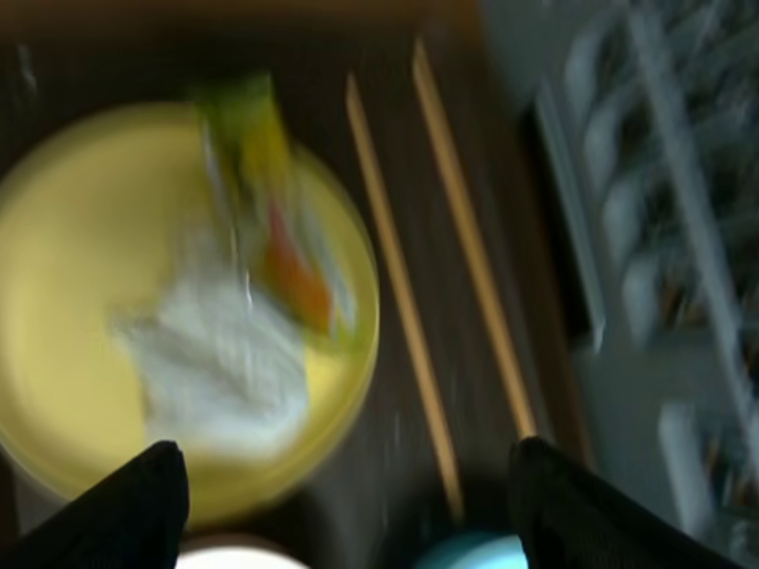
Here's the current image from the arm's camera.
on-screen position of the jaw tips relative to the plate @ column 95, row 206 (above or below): Below.
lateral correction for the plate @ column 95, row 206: Left 12 cm.
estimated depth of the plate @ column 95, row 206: 25 cm.
